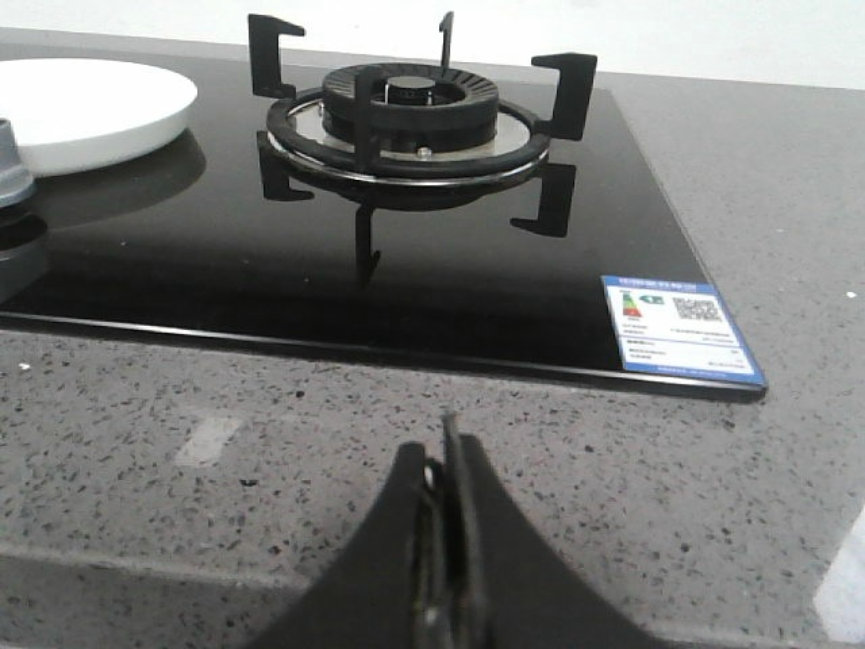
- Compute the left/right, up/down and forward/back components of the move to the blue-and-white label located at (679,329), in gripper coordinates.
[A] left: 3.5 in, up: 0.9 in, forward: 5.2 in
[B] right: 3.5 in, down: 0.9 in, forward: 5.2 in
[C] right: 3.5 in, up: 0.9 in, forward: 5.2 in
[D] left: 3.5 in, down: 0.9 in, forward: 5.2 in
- [B]
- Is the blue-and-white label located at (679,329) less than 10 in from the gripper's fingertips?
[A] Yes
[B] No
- [A]
